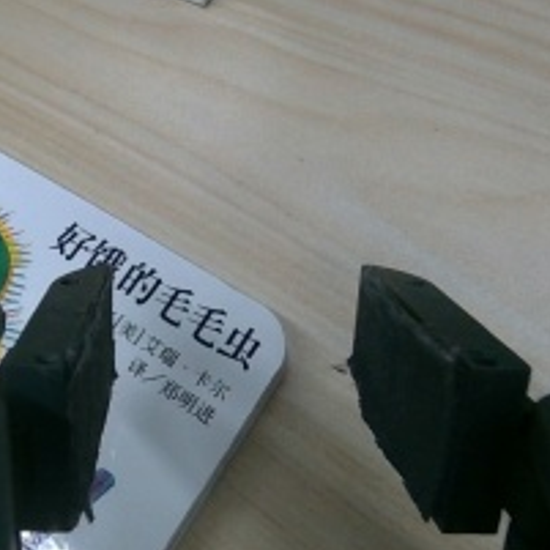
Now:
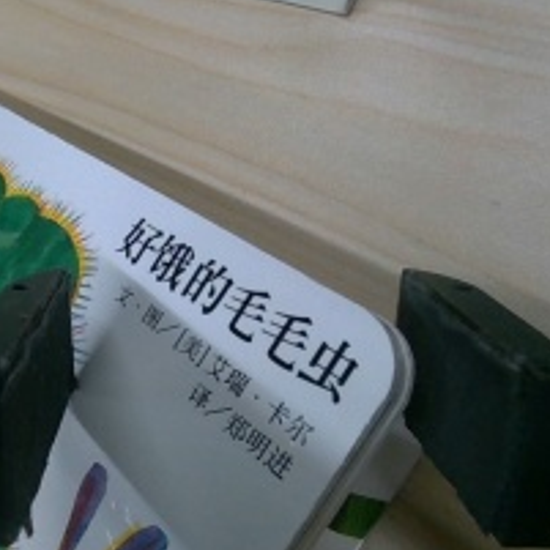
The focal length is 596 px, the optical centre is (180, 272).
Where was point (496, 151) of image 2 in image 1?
[306, 121]
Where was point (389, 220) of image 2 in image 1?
[218, 164]
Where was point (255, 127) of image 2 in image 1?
[117, 81]
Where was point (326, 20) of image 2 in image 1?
[188, 7]
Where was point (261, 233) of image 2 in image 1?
[108, 167]
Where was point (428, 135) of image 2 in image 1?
[256, 103]
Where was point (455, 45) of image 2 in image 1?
[285, 40]
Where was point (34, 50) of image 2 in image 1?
out of view
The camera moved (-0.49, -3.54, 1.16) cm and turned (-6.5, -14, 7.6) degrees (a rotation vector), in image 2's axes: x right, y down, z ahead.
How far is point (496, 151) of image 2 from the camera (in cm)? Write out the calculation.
Match in image 1: (306, 121)
Lens distortion: small
Corrected for the turn = (306, 121) rotated by (6.5, 14, -7.6) degrees = (449, 2)
Shift in y = 2 − 151 = -149 px
Pixels from centre = 2 − 272 = -270 px
Depth = (focal length × move down − pixels from centre × move ahead) ÷ shift = (596 × (-3.54) − (-270) × 1.16) ÷ (-149) = (-2109.84 − (-313.2)) ÷ (-149) = -1796.64 ÷ (-149) = 12.1 cm
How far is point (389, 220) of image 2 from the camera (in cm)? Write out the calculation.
Match in image 1: (218, 164)
Lens distortion: small
Corrected for the turn = (218, 164) rotated by (6.5, 14, -7.6) degrees = (352, 71)
Shift in y = 71 − 220 = -149 px
Pixels from centre = 71 − 272 = -201 px
Depth = (focal length × move down − pixels from centre × move ahead) ÷ shift = (596 × (-3.54) − (-201) × 1.16) ÷ (-149) = (-2109.84 − (-233.16)) ÷ (-149) = -1876.68 ÷ (-149) = 12.6 cm
